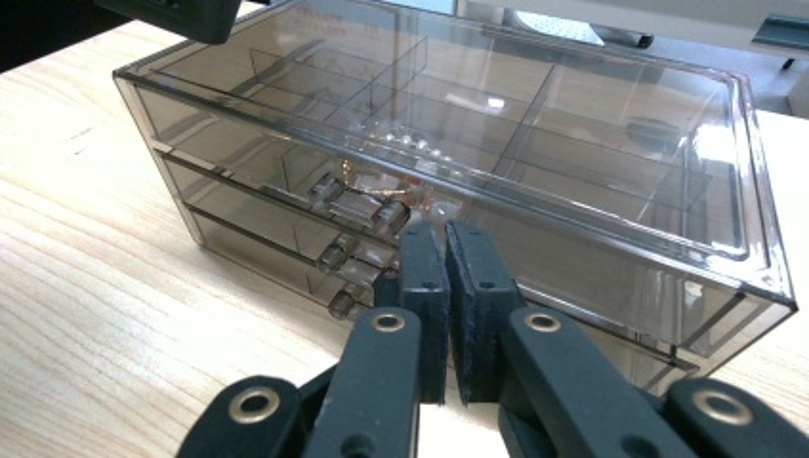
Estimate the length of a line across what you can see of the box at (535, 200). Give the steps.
True span ≈ 22.7 cm
Endpoints: (137, 119), (782, 251)
Apparent span = √((782 - 137)² + (251 - 119)²) = 658 px
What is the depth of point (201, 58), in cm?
18.7
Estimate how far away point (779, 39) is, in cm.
102.5
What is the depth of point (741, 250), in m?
0.106
